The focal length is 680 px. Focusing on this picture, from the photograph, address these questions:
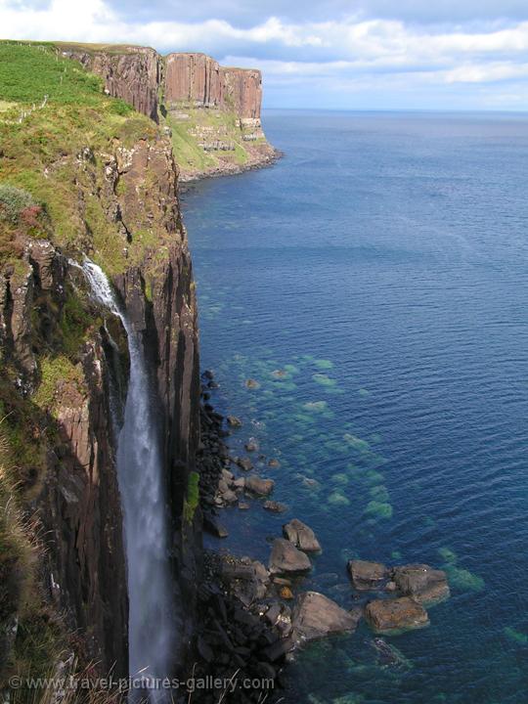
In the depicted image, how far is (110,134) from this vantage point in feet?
160

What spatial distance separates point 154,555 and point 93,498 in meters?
13.9

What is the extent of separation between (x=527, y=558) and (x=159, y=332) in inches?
1197

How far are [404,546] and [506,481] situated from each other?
12.1 m

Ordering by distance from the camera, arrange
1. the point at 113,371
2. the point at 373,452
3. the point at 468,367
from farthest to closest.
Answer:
1. the point at 468,367
2. the point at 373,452
3. the point at 113,371

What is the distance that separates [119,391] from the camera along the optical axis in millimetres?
34250

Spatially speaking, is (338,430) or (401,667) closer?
(401,667)

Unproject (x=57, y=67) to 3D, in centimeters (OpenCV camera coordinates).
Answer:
(-2115, -2905, 6981)

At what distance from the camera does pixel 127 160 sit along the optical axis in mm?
47594

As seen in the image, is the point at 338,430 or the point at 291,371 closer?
the point at 338,430

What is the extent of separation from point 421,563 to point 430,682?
10.1m

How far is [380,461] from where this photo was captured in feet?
197

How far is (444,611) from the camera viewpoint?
44562 mm

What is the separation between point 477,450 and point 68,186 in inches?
1611

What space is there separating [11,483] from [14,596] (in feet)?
14.7

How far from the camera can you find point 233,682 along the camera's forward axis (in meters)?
36.1

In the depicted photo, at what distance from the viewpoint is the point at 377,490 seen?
56188 mm

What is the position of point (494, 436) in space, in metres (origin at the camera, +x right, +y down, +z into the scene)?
(21.11, 7.76, 62.59)

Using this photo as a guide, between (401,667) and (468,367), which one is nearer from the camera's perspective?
(401,667)

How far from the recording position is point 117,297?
4006 centimetres

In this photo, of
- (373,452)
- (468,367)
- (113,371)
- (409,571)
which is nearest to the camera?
(113,371)

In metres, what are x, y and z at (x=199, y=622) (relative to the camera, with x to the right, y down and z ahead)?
(-3.84, 16.21, 40.94)

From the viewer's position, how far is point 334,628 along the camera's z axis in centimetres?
4256
